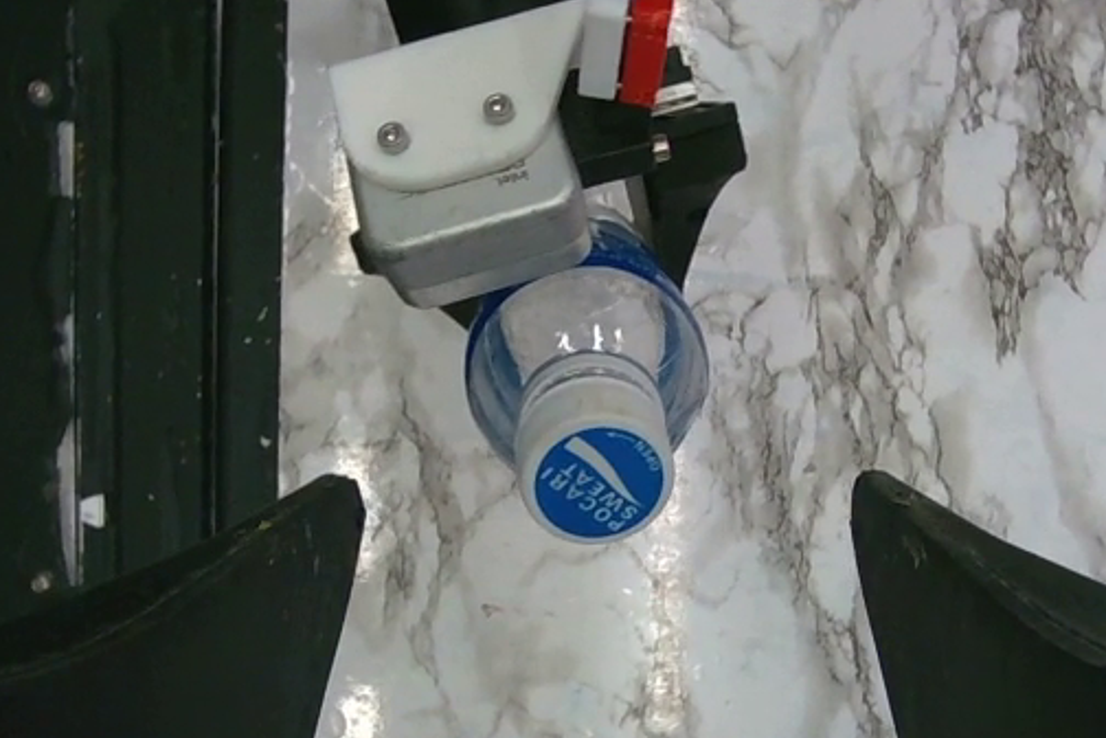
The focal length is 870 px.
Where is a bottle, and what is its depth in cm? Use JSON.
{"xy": [584, 354], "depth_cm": 17.8}
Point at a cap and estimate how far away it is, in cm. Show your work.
Location: (595, 464)
Opposite edges: (594, 354), (594, 541)
Apparent size = 541 - 354 = 187 px
Real size ≈ 3.7 cm
Distance = focal length × real size / apparent size = 870 × 3.7 / 187 = 17.2 cm
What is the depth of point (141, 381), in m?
0.428
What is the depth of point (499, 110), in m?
0.157
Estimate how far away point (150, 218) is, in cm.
42.4
